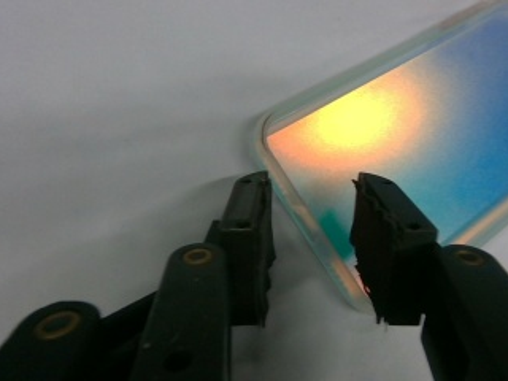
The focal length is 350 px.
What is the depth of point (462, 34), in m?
0.144
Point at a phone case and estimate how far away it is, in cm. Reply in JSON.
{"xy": [435, 116], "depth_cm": 13.1}
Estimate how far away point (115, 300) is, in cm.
9.7
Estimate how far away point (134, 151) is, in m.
0.110
